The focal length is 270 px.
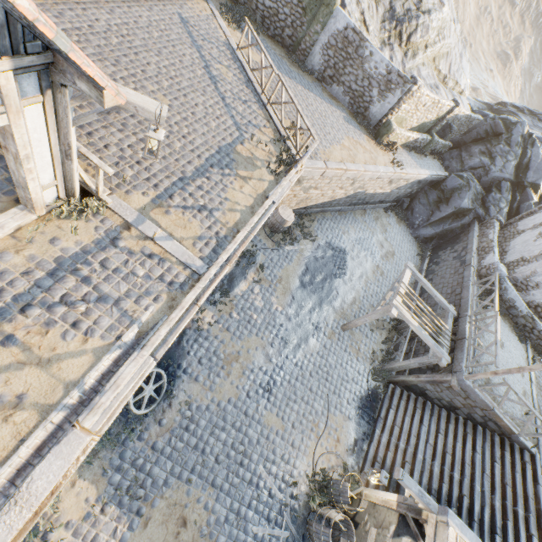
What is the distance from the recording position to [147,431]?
24.3 ft

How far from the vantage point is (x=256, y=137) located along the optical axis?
34.1ft

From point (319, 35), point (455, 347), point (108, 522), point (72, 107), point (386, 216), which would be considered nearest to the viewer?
point (72, 107)

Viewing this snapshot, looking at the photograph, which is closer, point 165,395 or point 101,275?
point 101,275

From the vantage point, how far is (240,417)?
345 inches

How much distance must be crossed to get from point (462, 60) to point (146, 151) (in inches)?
1277

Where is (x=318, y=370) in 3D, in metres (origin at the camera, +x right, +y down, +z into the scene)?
(1.91, 4.04, 11.01)

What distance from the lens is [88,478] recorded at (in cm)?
646

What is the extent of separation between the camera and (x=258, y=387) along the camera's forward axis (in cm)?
949

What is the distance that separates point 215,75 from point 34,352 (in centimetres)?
1139

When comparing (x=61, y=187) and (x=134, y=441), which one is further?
(x=134, y=441)

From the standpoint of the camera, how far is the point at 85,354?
482 centimetres

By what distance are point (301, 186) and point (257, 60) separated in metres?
6.95

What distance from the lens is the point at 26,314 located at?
466cm

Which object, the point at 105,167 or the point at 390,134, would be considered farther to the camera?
the point at 390,134

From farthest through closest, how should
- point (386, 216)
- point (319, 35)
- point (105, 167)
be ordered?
point (386, 216), point (319, 35), point (105, 167)

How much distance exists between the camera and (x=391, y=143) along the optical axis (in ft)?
55.4

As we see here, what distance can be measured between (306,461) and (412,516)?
3216 mm

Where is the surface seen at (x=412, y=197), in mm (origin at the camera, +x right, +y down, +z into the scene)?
(11254, -5812, 21500)

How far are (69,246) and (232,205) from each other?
4252 mm

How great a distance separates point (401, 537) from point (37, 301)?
1074 cm

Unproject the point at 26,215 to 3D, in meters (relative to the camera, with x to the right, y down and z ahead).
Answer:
(-4.70, -1.07, 5.21)

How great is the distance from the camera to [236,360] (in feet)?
31.3
